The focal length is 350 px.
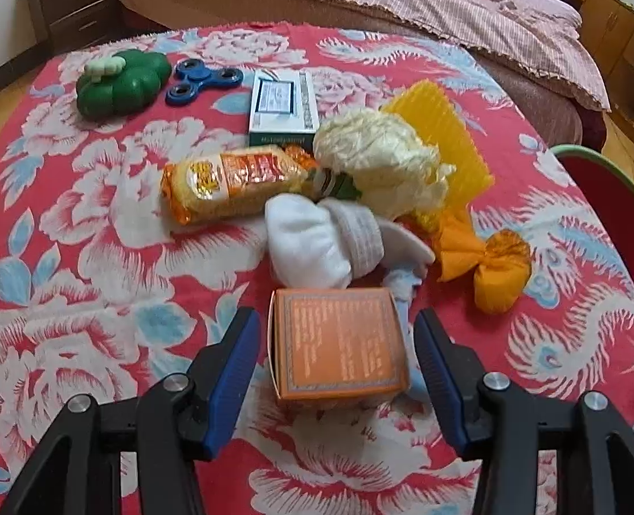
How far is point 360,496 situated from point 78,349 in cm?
15.8

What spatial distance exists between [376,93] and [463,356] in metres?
0.273

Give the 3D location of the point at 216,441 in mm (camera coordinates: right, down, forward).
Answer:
(-24, 43, 72)

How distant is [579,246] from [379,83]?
0.238 m

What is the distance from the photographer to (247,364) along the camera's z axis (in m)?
0.107

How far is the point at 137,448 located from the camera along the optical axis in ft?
0.195

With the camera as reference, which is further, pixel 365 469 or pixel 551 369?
pixel 551 369

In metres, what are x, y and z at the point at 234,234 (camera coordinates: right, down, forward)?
(-0.048, -0.013, 0.199)

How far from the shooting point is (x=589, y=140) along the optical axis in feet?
2.076

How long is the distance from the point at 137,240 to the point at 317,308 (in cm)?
12.4

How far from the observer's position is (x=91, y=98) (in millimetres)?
223

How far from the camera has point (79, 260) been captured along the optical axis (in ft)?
0.582

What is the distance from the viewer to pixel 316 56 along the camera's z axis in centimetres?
32.4

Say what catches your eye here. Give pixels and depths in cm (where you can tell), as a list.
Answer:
- yellow snack packet (232, 184): 19.1 cm
- crumpled cream wrapper (380, 150): 15.6 cm
- white-green box (283, 107): 23.6 cm
- nightstand (73, 2)
- red flowered table (61, 247): 17.9 cm
- green toy (121, 88): 22.9 cm

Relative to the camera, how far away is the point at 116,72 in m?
0.227

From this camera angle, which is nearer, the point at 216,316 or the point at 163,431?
the point at 163,431

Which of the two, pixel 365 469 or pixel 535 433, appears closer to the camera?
pixel 535 433

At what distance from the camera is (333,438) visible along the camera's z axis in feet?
0.487
